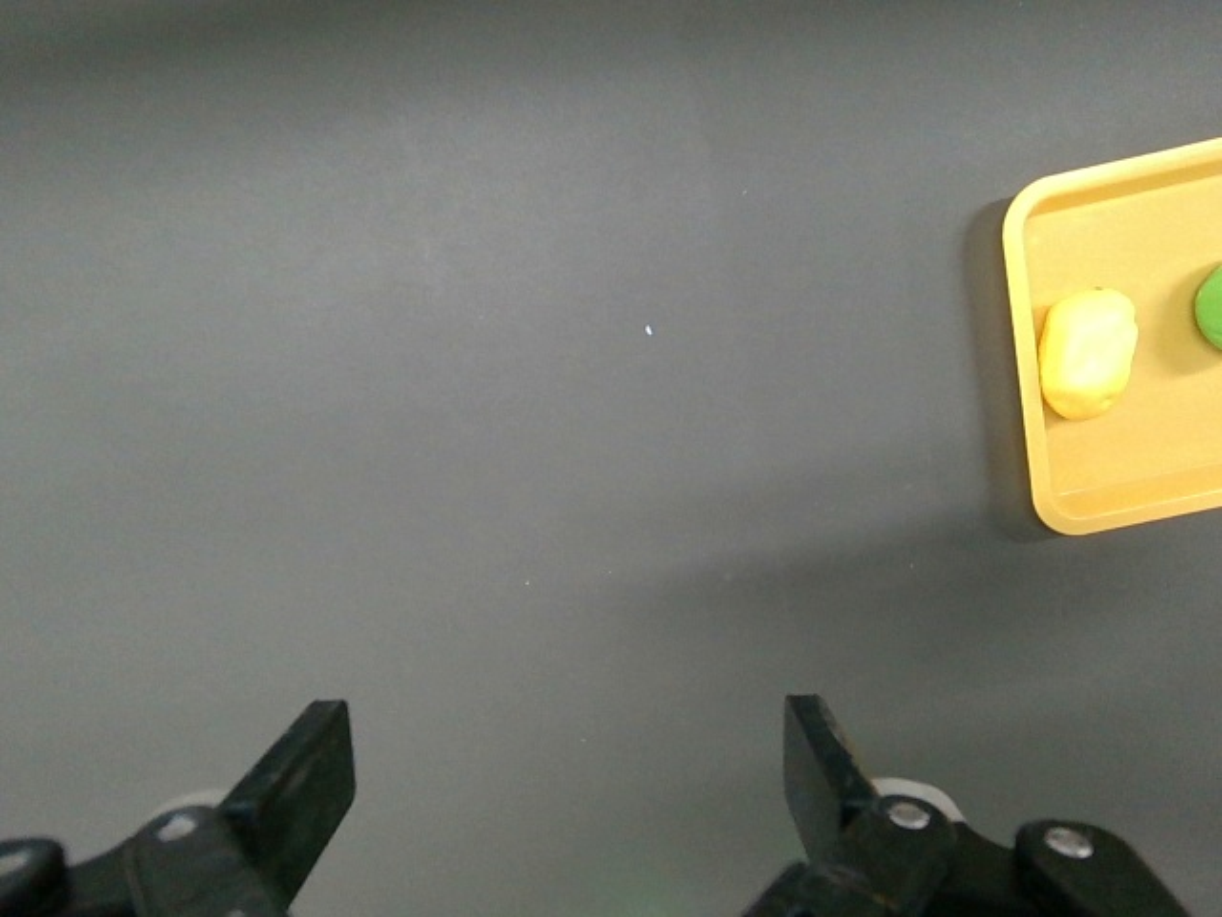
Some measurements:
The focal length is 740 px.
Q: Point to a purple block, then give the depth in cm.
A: I can't spot any purple block.
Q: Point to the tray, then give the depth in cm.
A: 1117,505, 54.6 centimeters
